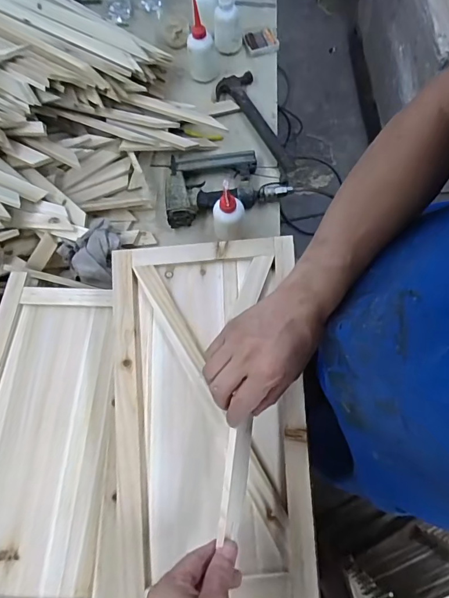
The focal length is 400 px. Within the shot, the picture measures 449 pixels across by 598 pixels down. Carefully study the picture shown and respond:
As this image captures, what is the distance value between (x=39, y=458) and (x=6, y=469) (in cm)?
4.6

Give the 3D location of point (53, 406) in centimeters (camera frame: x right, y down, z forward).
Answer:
(-23.8, 14.9, 59.7)

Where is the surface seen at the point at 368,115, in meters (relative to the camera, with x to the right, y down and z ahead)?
(0.650, -0.828, 1.709)

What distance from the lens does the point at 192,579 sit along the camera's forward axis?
0.38m

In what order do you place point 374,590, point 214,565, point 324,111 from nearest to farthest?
point 214,565
point 374,590
point 324,111

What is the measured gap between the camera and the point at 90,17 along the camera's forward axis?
0.85 metres

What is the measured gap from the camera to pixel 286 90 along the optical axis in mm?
1585

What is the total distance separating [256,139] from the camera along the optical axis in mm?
807

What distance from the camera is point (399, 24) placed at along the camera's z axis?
118.9 cm

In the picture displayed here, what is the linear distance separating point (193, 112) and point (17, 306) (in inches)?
19.06

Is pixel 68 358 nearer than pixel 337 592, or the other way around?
pixel 68 358

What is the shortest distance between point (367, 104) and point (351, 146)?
11.84 inches

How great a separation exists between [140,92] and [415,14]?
915 millimetres

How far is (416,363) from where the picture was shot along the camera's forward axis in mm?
293

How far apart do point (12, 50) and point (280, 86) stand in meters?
1.10

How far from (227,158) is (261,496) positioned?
1.962 ft

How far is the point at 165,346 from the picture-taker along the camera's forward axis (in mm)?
541

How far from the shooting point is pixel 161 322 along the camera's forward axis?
54.7cm

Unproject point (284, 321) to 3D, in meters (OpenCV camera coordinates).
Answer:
(0.061, 0.021, 0.404)

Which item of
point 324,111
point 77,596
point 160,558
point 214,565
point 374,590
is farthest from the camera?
point 324,111

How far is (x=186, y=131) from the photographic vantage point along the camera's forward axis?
0.83 m

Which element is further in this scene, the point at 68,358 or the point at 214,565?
the point at 68,358

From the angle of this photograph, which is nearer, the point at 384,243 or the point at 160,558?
the point at 384,243
